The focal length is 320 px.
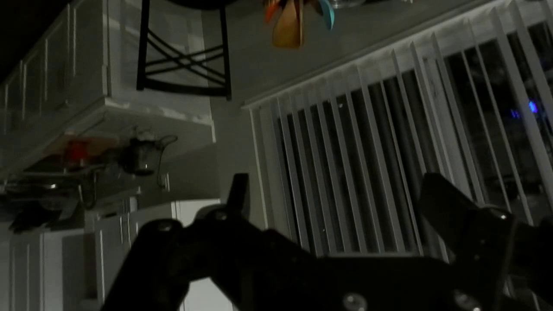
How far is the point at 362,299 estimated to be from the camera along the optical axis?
0.071 m

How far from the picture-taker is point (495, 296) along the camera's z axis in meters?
0.071

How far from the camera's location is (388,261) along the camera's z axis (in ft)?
0.312

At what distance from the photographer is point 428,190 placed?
153mm

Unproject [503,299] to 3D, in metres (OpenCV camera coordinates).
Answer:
(0.057, 0.036, 0.081)

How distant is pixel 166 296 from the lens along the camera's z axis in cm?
8.4

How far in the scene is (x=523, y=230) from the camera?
116 millimetres

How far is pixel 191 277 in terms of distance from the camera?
0.116m

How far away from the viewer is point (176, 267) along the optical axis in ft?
0.332

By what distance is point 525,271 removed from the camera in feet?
0.381
